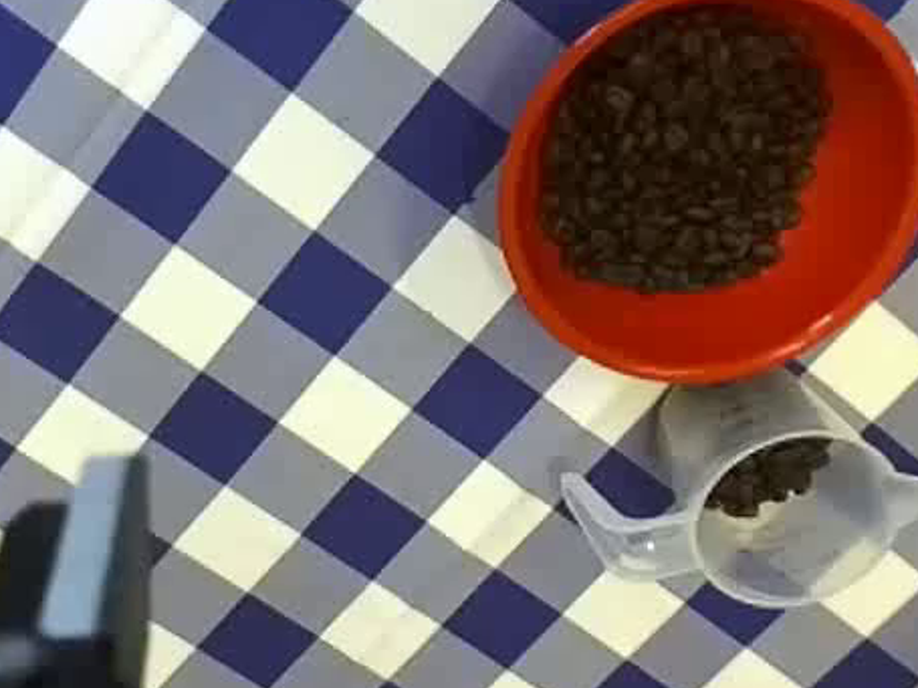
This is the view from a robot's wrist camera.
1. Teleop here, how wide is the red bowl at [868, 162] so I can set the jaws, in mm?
Roughly 165 millimeters
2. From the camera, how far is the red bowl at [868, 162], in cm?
Roughly 59.6 centimeters
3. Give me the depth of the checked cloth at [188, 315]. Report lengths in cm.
Roughly 63.6 centimeters
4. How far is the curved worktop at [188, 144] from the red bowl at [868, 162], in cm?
Roughly 27.4 centimeters
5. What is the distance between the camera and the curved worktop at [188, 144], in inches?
Roughly 23.8 inches
